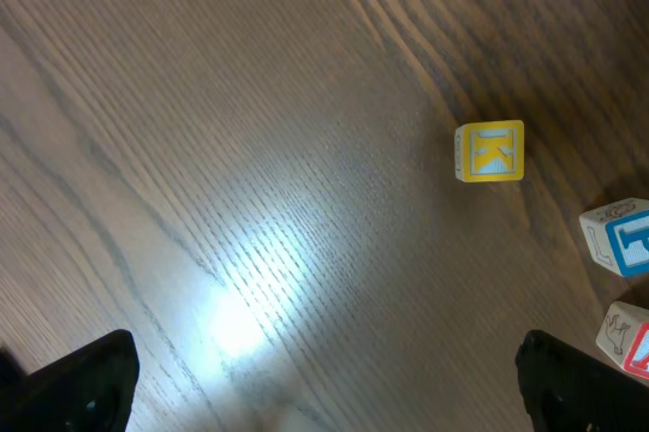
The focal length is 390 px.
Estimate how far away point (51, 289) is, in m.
0.307
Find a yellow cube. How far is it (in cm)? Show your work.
Location: (487, 142)
Endpoints: (489, 123), (489, 180)
Size in the image = 180 - 123 = 57 px
True size ≈ 2.9 cm
Distance = focal length * true size / size in the image = 390 * 2.9 / 57 = 19.8 cm
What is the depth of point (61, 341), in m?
0.314
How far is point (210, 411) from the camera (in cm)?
29.5
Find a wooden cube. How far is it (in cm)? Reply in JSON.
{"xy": [648, 343], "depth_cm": 19.8}
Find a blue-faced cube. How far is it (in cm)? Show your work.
Location: (629, 227)
Endpoints: (621, 200), (644, 271)
Size in the image = sqrt((644 - 621)^2 + (271 - 200)^2) = 75 px
True size ≈ 3.9 cm
Distance = focal length * true size / size in the image = 390 * 3.9 / 75 = 20.3 cm
